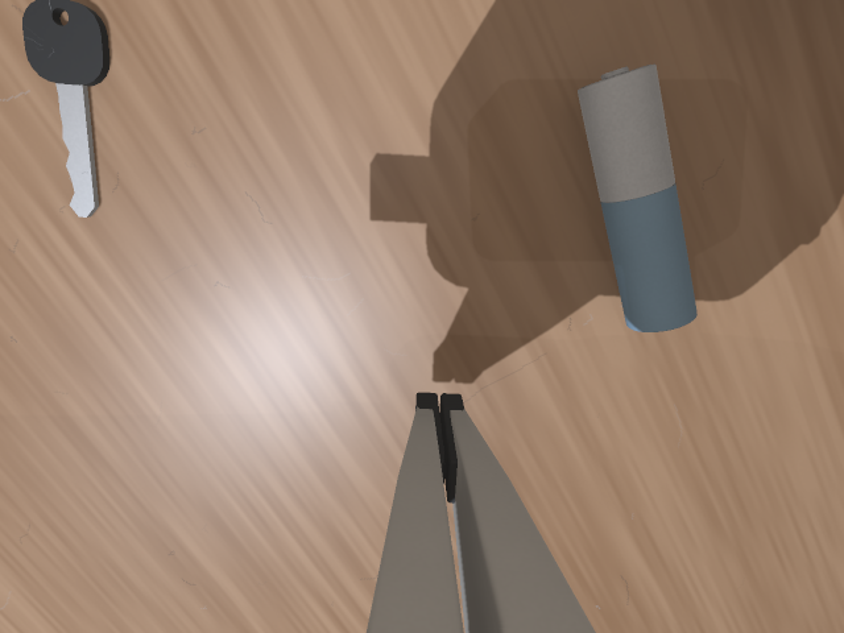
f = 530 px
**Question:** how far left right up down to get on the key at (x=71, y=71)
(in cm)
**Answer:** 9.2 cm left and 8.8 cm up

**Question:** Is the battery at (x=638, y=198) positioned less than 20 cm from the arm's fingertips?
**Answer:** yes

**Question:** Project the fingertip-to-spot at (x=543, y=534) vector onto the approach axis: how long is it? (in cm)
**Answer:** 1.8 cm

